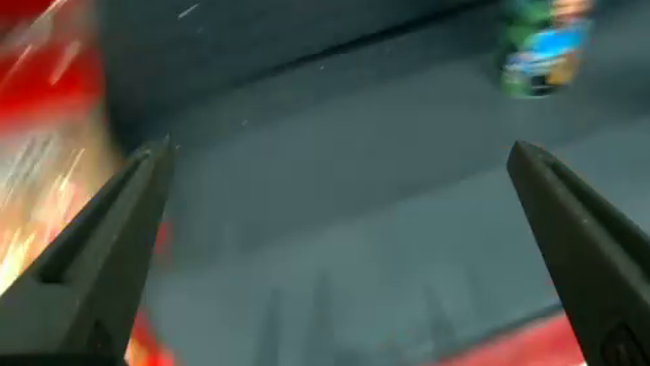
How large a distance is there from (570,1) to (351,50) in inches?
7.45

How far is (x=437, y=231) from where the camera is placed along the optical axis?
0.330 metres

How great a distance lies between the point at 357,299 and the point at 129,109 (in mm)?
268

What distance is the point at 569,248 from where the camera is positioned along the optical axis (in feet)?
0.326

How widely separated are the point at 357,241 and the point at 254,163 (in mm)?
136

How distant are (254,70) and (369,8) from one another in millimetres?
125

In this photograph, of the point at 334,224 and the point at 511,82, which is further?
the point at 511,82

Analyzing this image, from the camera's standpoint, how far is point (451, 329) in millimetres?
275

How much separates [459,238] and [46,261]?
288 millimetres

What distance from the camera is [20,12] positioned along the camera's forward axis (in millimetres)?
288

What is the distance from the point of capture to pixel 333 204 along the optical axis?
36.4 centimetres

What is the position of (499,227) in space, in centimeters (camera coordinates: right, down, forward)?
(12.7, 3.2, 32.5)

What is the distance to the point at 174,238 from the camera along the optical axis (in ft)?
1.193

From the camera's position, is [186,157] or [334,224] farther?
[186,157]

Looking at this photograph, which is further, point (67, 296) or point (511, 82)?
point (511, 82)

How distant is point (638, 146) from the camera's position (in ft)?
1.186

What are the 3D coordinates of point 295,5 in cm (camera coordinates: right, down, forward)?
(-2.8, -16.0, 38.9)

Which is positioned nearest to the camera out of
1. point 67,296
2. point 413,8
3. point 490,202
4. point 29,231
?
point 67,296

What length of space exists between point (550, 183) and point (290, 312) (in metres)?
0.227

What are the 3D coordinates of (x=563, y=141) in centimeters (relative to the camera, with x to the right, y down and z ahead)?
(20.3, -3.6, 37.7)

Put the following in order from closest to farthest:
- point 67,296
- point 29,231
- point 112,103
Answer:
point 67,296 < point 29,231 < point 112,103

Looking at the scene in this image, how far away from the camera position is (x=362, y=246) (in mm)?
330

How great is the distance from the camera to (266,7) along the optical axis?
381 mm
